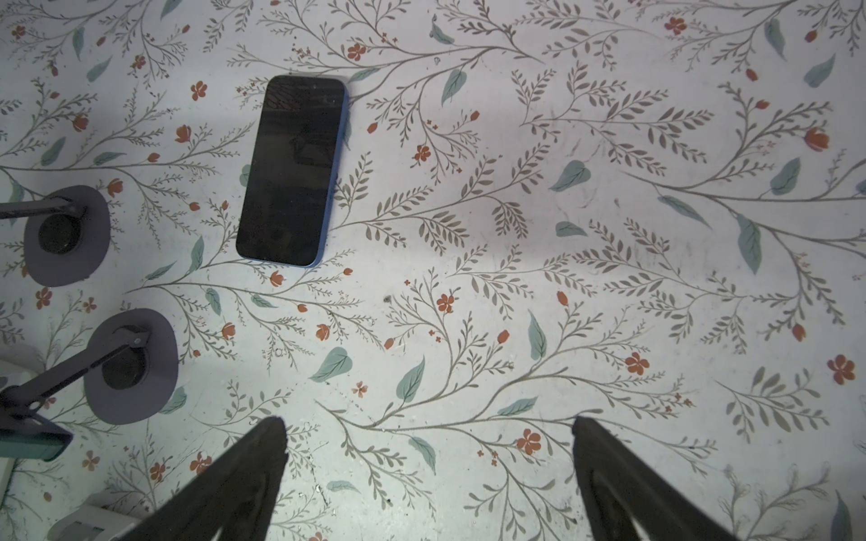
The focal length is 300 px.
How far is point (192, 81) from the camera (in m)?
0.274
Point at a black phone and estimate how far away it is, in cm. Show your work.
Pixel: (305, 107)
Edges: (276, 262), (309, 77)
Size in the image = sqrt((309 - 276)^2 + (262 - 77)^2) = 188 px
True size: about 14.5 cm
Depth = focal length * true size / size in the image = 300 * 14.5 / 188 = 23.1 cm
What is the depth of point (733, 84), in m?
0.229
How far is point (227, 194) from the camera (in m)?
0.256
